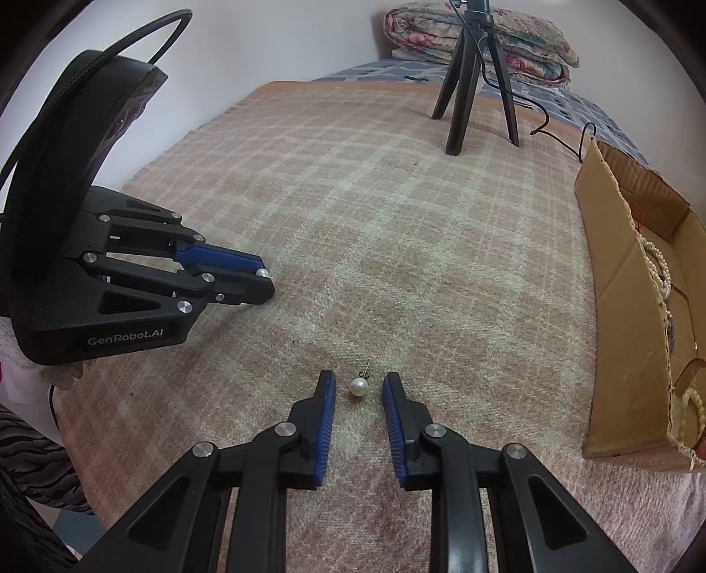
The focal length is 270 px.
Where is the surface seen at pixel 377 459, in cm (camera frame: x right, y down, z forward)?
(1.0, 6.8, 10.7)

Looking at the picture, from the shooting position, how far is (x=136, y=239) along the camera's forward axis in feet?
0.358

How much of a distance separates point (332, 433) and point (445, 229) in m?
0.142

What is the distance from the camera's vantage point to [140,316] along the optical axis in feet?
0.250

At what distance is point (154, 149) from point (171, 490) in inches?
22.41

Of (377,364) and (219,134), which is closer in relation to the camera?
(377,364)

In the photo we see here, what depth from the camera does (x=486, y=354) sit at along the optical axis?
12.4 centimetres

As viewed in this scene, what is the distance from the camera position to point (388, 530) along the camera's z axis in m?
0.088

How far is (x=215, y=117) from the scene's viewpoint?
424mm

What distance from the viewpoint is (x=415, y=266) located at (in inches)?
6.14

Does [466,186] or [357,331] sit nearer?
[357,331]

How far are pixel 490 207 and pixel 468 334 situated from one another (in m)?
0.112

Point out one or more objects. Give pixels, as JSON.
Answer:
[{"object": "pale wall", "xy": [265, 39]}, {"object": "folded floral quilt", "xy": [523, 46]}]

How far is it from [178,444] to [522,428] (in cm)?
18.1

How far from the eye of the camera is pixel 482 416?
11.0 cm

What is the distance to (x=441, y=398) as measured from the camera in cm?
11.7

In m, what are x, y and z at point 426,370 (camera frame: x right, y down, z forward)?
(0.034, 0.031, 0.125)

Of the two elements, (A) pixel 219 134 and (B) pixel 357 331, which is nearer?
(B) pixel 357 331
